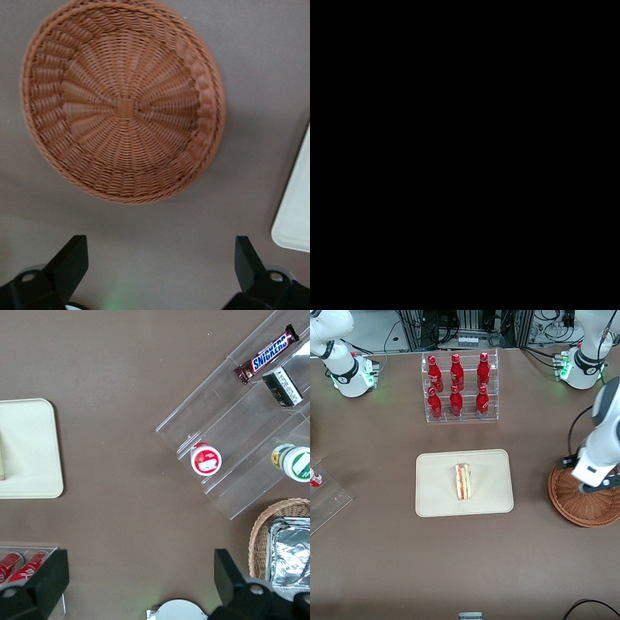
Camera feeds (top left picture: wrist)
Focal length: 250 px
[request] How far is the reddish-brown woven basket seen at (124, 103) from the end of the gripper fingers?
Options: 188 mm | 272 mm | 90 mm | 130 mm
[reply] 272 mm
